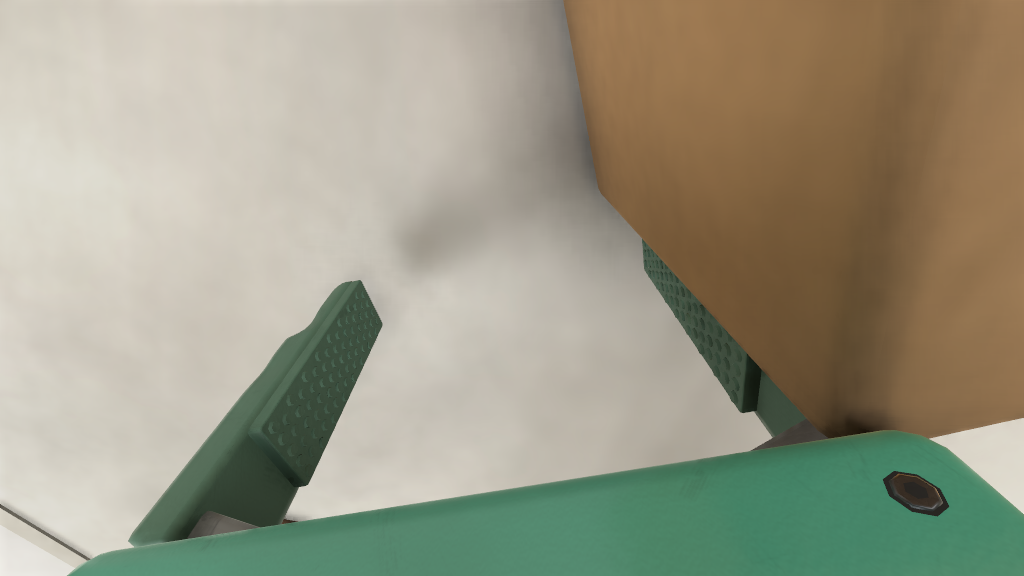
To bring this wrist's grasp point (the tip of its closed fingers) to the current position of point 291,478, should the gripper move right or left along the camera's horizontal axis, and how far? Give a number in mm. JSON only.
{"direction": "left", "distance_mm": 51}

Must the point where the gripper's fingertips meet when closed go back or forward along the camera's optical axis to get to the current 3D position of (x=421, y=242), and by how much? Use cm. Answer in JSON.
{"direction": "forward", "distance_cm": 2.4}

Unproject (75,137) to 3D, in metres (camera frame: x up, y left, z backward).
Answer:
(0.056, 0.162, -0.143)

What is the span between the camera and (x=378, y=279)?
178 mm

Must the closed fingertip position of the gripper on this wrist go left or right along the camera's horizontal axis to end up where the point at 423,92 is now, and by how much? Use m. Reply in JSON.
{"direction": "left", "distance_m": 0.029}

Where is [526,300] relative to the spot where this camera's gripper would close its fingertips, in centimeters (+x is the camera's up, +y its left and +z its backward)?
(-1.1, -1.1, -4.1)

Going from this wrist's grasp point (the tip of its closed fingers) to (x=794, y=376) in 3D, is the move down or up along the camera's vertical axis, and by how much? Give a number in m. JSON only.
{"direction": "down", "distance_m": 0.017}

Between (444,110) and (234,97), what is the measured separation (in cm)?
7.5

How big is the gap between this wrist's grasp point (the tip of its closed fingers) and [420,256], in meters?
0.05

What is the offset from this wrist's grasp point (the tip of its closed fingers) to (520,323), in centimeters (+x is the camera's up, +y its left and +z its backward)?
(-2.3, -0.8, -4.7)

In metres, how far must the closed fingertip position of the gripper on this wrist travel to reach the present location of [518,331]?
0.06

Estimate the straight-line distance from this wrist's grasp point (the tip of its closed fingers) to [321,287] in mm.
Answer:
91

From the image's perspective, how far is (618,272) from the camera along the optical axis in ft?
0.60

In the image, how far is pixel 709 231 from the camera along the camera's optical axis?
68 mm

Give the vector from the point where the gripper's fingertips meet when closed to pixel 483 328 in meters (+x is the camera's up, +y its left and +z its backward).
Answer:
(-0.025, 0.011, -0.048)

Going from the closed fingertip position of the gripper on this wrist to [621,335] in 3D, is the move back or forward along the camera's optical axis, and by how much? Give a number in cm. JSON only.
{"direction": "forward", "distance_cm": 5.4}

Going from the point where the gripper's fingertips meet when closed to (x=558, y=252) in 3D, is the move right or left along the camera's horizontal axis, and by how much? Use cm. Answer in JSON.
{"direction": "right", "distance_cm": 2.5}

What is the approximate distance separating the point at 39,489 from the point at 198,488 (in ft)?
0.96

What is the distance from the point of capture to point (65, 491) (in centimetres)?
23.8

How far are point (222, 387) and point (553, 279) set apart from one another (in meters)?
0.18
